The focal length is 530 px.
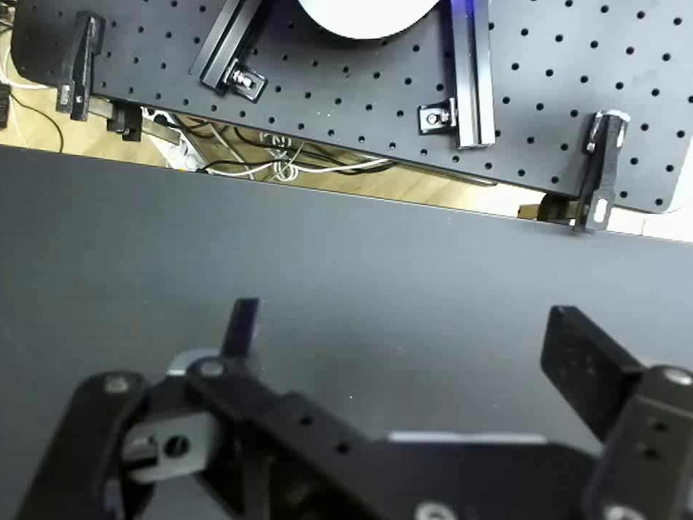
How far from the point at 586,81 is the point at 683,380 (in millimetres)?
444

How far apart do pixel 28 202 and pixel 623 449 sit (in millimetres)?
636

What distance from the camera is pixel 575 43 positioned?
0.494m

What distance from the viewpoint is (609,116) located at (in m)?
0.481

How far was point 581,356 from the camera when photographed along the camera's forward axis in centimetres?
14.3

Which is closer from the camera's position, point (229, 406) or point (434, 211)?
point (229, 406)

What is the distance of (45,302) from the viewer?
581 millimetres

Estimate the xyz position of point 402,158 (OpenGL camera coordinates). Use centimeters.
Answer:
(5.4, 10.0, -52.8)

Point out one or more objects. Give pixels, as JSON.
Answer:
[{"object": "white disc", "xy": [372, 19]}]

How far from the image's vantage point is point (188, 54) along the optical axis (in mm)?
540

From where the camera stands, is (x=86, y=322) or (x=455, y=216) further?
(x=86, y=322)

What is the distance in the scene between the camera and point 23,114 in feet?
5.233

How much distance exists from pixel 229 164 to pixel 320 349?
3.161 feet

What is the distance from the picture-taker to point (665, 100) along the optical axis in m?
0.491

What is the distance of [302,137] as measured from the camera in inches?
21.14

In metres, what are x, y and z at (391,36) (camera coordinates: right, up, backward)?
(0.042, 0.214, -0.513)

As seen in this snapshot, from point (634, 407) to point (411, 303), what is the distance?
445mm

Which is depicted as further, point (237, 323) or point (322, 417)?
point (237, 323)
